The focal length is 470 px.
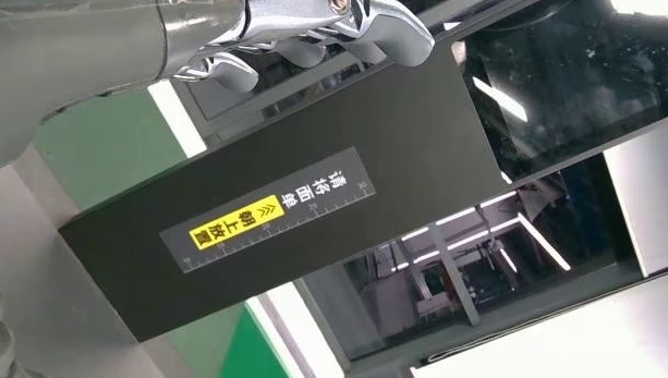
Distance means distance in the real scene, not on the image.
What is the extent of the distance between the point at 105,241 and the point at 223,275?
120 millimetres

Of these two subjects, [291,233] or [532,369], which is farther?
[532,369]

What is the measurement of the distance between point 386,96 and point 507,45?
0.333 ft

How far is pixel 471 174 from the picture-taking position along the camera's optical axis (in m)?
0.411

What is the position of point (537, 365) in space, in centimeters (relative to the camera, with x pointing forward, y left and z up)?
(291.1, -121.9, -106.2)

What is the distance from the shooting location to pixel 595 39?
1.226ft

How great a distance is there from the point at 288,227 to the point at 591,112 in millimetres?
273

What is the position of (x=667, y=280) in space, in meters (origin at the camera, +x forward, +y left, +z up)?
(2.759, -1.878, -0.517)

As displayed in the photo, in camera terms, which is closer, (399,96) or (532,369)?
(399,96)

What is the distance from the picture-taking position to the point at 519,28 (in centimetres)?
37.2

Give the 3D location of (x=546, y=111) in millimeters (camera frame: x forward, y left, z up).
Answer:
(393, -173, 63)

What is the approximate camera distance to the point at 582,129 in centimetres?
39.8

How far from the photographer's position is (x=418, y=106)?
0.391 metres

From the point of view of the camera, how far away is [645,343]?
9.331 ft

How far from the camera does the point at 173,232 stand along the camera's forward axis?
1.441 ft

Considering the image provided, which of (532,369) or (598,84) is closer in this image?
(598,84)

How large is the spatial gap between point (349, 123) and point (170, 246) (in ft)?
0.682

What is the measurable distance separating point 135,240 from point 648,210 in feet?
9.567

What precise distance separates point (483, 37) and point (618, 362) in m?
3.165

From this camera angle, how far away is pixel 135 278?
0.458m

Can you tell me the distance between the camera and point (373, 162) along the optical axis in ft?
1.343
